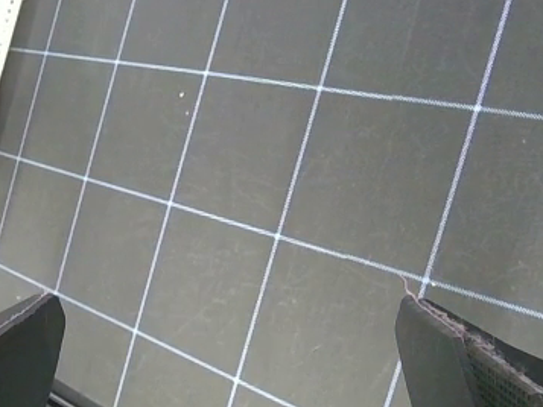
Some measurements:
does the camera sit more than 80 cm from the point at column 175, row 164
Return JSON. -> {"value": false}
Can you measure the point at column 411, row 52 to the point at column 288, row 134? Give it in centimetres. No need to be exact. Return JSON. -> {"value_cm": 10}
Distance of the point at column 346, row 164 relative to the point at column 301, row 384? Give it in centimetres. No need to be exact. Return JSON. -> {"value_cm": 15}
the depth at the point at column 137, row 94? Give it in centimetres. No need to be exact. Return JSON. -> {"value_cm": 52}
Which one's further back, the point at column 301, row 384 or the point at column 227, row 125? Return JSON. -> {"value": "point at column 227, row 125"}
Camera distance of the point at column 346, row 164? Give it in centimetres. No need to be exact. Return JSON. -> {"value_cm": 41}
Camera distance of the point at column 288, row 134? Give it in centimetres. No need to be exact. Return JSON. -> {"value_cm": 43}
